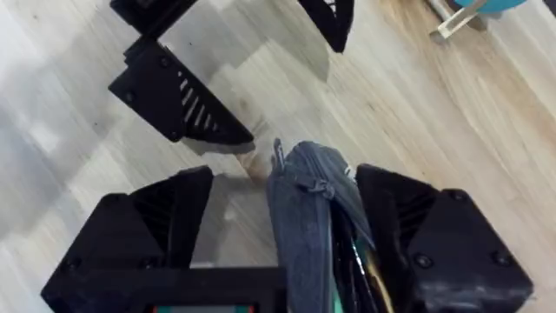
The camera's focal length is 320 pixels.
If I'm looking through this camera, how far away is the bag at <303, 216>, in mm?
I'd estimate 235 millimetres.
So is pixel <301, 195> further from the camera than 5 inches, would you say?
Yep.
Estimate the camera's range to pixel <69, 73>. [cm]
Pixel <69, 73> sits about 29.7 centimetres away.
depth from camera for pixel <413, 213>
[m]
Estimated at 0.135 metres.
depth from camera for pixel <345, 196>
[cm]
Pixel <345, 196> sits about 22.3 centimetres away.
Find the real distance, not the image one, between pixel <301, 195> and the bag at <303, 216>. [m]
Approximately 0.016 metres.
